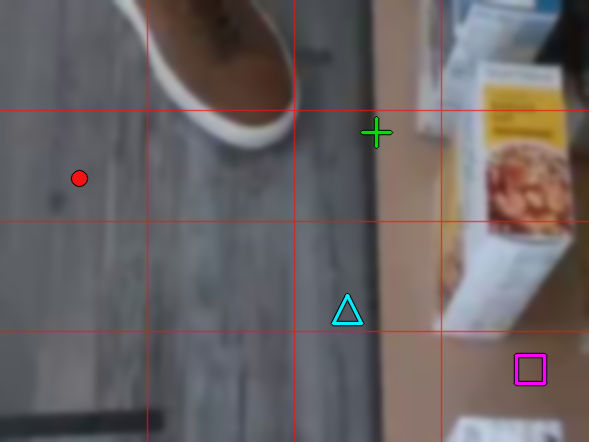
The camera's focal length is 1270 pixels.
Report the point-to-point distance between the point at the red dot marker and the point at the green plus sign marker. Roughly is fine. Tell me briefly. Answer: It comes to 0.26 meters.
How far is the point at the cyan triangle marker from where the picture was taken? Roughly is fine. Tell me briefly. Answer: I'd estimate 1.05 meters.
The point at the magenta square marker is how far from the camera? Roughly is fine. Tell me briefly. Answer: Roughly 0.93 meters from the viewpoint.
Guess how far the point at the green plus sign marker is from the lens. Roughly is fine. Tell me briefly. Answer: The point at the green plus sign marker sits about 1.00 meters away.
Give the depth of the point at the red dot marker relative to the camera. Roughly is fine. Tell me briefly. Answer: It's roughly 1.09 meters from the lens.
